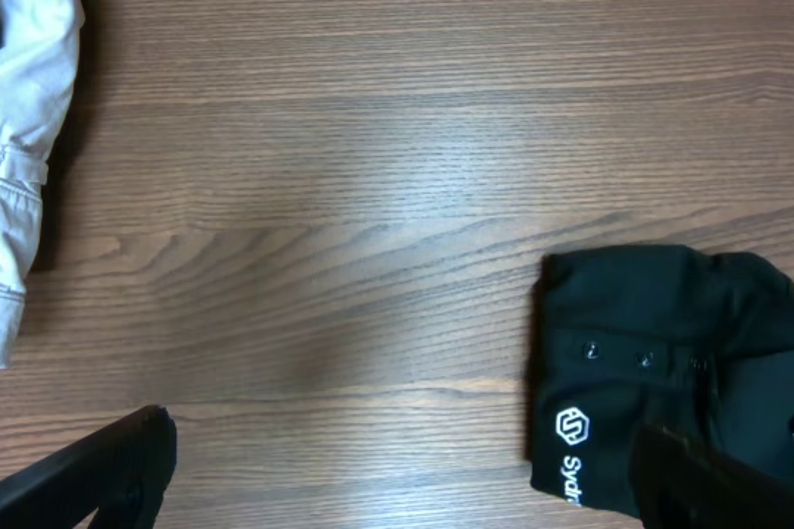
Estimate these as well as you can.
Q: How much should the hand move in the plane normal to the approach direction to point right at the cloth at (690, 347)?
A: Aligning the claw with the cloth at (690, 347) in the tool frame takes 19.7 cm to the right and 12.3 cm down.
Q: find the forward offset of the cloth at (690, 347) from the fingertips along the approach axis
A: Counting only the direction the gripper points, the cloth at (690, 347) is ahead of the jaw tips by 20.1 cm.
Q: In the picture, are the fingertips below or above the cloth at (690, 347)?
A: The fingertips appear below the cloth at (690, 347) in the picture.
